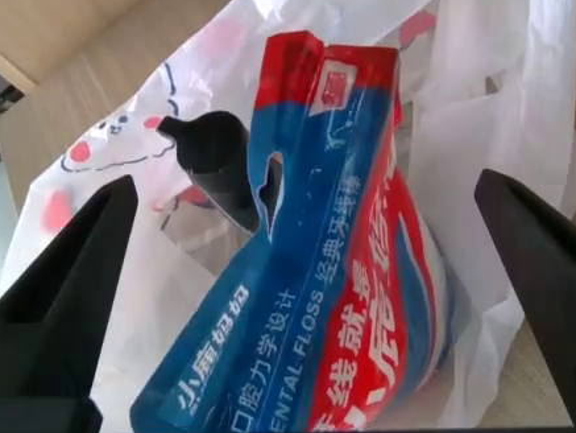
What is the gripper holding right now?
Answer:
It does not appear to be holding anything, as its jaws are open.
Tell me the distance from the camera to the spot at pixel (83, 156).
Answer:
Depth: 21.7 cm.
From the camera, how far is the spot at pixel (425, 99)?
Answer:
26.5 cm, roughly.
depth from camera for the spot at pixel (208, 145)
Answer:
The depth is 18.5 cm.
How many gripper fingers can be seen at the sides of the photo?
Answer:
Two
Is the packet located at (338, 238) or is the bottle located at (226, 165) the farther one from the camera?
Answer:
I think the bottle.
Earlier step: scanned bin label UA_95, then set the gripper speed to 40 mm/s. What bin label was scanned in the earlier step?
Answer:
UA_95
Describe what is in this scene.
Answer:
A blue and red packet with Chinese and English writing lies on a crumpled white plastic bag that has pink and blue markings. A black object with a rounded body and a short spout sits behind it. The bag rests on a wood-like surface.
